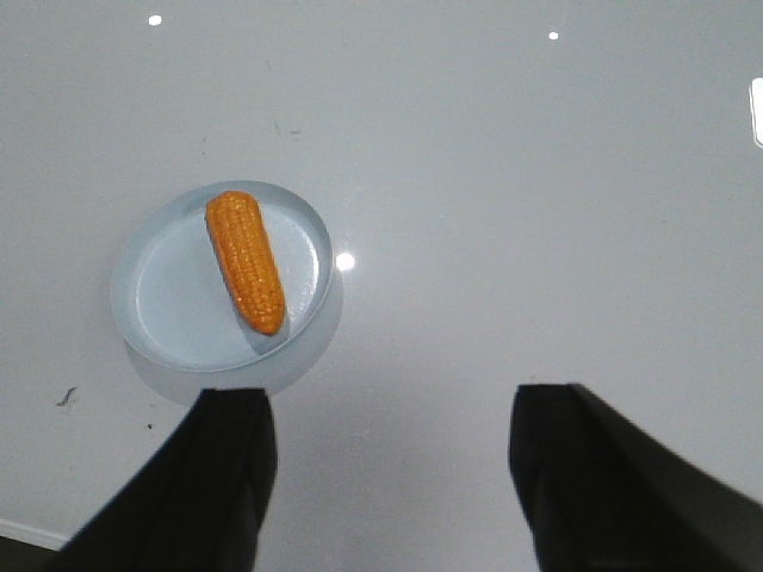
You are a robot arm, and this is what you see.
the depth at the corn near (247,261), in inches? Depth: 18.0 inches.
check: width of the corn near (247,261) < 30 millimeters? No
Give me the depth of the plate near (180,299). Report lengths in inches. The camera is 19.4 inches from the plate near (180,299).
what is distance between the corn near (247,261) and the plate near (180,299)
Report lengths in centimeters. Looks like 7.8 centimeters.
